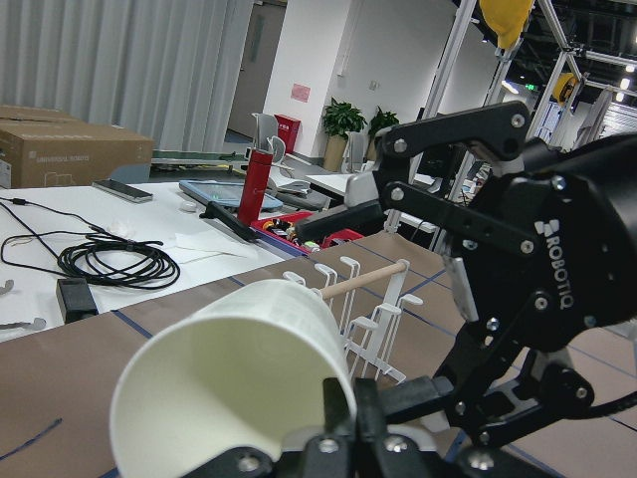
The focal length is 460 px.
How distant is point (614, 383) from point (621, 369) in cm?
9.2

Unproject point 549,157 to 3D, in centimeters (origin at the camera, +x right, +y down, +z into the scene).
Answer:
(9.9, -3.6, 20.0)

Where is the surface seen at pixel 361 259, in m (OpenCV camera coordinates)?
(0.101, 0.046, 1.141)

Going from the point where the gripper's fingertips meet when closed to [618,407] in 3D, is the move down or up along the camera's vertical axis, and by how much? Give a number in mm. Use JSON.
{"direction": "down", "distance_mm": 25}

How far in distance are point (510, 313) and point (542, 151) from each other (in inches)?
2.81

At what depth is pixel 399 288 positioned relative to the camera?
0.67 meters

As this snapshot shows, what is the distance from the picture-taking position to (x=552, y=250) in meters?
0.20

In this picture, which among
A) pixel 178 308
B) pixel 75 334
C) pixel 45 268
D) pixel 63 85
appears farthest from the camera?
pixel 63 85

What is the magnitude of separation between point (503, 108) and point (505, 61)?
175.1 centimetres

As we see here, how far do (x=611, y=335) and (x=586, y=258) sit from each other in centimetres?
115.4

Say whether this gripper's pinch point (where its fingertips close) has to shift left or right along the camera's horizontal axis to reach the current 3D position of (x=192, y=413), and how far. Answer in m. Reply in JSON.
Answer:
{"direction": "left", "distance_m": 0.065}

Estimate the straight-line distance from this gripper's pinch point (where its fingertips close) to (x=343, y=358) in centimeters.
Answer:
1.7

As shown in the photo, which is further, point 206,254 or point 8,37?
point 8,37

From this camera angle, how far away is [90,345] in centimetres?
58.4

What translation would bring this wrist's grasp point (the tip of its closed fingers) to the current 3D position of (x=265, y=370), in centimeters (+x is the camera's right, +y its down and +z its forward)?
(-3.8, 0.3, 5.3)

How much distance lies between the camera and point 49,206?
111.2cm

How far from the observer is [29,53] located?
3085 mm

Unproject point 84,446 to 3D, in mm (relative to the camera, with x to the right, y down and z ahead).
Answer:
(-230, 200, 447)

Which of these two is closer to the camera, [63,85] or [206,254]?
[206,254]

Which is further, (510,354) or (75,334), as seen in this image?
(75,334)

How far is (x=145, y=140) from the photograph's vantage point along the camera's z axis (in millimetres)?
3172

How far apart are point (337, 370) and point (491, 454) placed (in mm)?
50

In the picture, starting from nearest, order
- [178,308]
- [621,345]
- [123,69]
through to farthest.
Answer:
1. [178,308]
2. [621,345]
3. [123,69]

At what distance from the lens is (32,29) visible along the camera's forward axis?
119.88 inches

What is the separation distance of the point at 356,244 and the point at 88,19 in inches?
124.12

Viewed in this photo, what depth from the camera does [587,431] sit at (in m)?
0.72

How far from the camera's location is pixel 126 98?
12.398 feet
